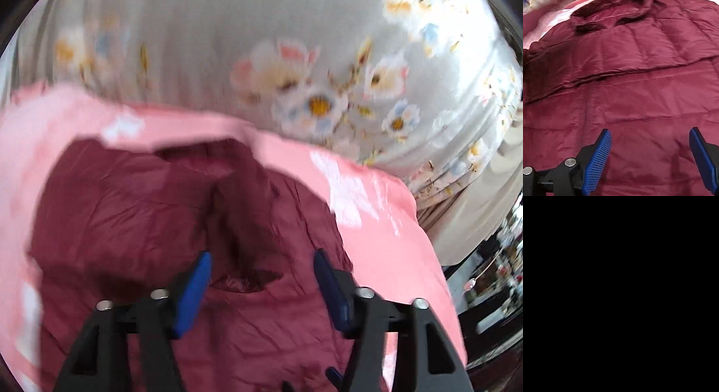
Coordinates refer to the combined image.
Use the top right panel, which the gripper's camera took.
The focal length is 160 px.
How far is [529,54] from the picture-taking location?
36.9 centimetres

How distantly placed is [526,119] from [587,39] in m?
0.200

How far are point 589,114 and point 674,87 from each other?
0.116 meters

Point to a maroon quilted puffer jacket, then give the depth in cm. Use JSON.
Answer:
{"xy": [644, 102], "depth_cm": 19.3}

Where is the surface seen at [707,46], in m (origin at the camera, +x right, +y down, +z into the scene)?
(0.133, -0.082, 0.213)

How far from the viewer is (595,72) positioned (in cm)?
24.6

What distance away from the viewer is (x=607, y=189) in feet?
0.462

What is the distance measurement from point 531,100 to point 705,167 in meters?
0.288

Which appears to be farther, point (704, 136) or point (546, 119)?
point (546, 119)

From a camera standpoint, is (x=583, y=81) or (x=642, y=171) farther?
(x=583, y=81)

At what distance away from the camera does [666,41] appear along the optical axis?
248 mm

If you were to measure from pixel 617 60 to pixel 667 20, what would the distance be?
137mm

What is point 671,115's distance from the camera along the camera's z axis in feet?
0.557

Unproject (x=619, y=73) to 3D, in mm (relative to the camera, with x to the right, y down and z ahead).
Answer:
(-2, -36, 230)

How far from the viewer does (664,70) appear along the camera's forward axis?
21.5cm

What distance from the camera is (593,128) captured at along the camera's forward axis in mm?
193

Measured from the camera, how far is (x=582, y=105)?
0.724 ft

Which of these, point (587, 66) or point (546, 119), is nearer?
point (546, 119)
